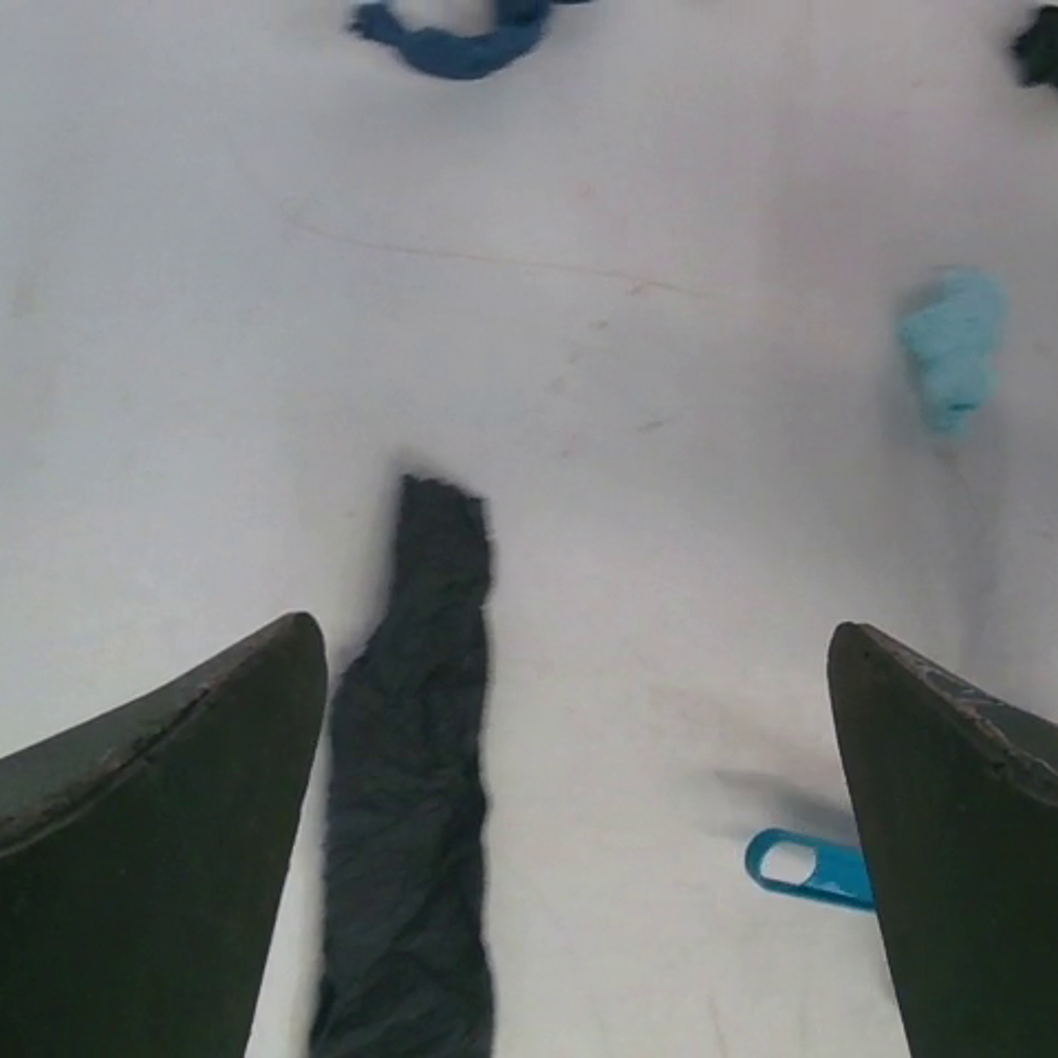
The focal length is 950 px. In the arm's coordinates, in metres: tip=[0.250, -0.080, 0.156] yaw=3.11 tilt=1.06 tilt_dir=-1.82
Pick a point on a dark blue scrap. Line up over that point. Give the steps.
Dark blue scrap: at (461, 56)
Going straight down, the gripper lands at: (409, 657)
Offset right in the image ≈ 0.011 m
Offset up in the image ≈ 0.189 m
Image right, in the arm's axes = (cos(yaw), sin(yaw)) = (cos(3.11), sin(3.11)) = (-1.000, 0.032)
Image up, in the arm's axes = (-sin(yaw), cos(yaw)) = (-0.032, -1.000)
Move = offset right × image right + offset up × image up = 0.011 × (-1.000, 0.032) + 0.189 × (-0.032, -1.000) = (-0.017, -0.189) m
Goal = tip + move = (0.250, -0.080) + (-0.017, -0.189) = (0.233, -0.269) m
Distance to move = √((-0.017)² + (-0.189)²) = 0.190 m
Already lined up (within 0.02 m)? 0.190 ≥ 0.02, so no
